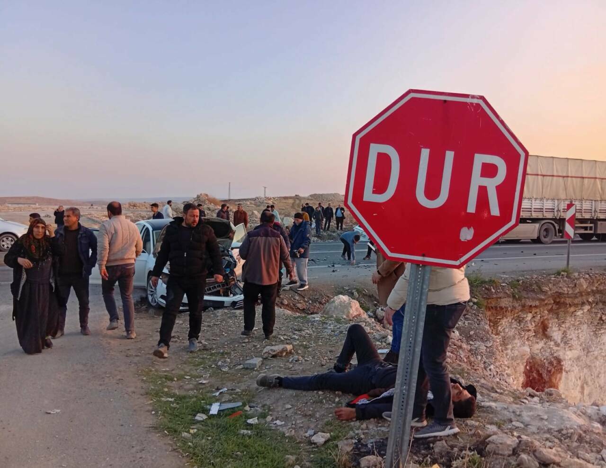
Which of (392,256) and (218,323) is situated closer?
(392,256)

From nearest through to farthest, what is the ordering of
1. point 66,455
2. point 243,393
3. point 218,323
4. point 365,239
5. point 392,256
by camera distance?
point 392,256 < point 66,455 < point 243,393 < point 218,323 < point 365,239

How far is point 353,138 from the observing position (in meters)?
2.53

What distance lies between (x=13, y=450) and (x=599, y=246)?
23743 millimetres

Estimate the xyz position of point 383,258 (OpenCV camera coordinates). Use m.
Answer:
(1.08, 0.33, 6.45)

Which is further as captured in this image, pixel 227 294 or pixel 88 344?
pixel 227 294

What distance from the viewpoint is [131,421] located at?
414 centimetres

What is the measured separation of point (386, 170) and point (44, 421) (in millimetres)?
3617

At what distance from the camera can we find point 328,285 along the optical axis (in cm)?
1184

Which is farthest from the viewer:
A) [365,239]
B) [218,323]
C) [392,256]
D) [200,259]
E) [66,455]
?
[365,239]

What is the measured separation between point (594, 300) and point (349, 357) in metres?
11.6

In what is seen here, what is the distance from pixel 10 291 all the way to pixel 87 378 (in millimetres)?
6623

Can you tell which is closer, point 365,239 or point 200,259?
point 200,259

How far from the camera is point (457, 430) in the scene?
3.53 metres

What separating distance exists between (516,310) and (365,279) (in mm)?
3923

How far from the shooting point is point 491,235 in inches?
94.3

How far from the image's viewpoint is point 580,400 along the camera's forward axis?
12.7m

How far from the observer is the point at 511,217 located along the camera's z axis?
7.79ft

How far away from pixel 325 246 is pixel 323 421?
17055mm

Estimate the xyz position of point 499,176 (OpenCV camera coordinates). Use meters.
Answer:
(0.97, -0.28, 2.38)

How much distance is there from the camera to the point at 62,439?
148 inches

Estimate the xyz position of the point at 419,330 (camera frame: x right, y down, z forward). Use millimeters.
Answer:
(615, 510, 2545)

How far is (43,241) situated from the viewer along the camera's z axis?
6086 millimetres
